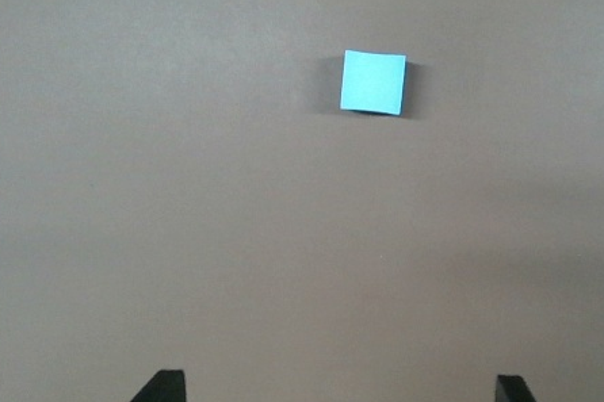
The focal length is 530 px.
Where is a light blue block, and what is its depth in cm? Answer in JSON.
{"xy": [374, 77], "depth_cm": 53.3}
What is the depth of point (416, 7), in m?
0.576
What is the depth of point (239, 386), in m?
0.660
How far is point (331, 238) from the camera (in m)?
0.624
